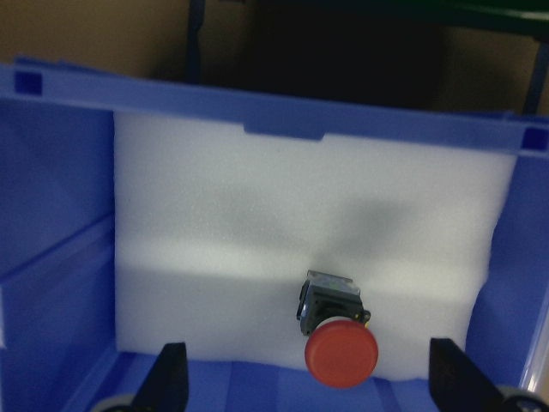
Input: Robot, how far forward along the approach axis is the red button from your fingertips?
Output: The red button: 6.4cm.
